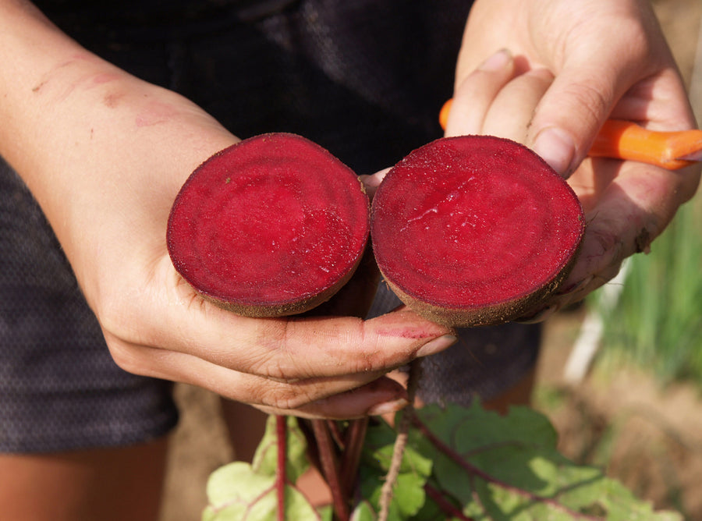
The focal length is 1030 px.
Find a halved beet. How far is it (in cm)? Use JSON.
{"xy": [475, 229], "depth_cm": 31.3}
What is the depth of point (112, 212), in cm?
34.1
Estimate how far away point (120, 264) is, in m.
0.332
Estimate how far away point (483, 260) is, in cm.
30.9
